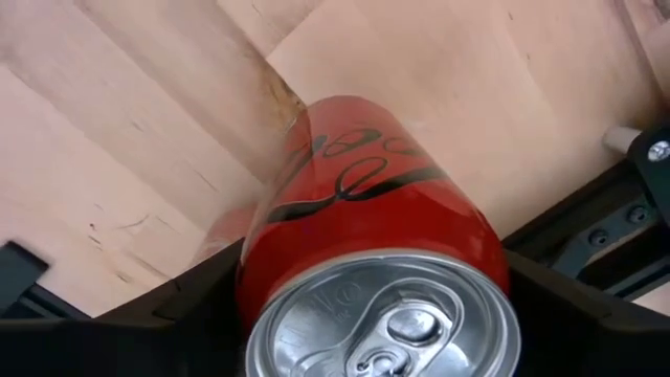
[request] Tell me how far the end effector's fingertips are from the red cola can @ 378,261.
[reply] 4.8 centimetres
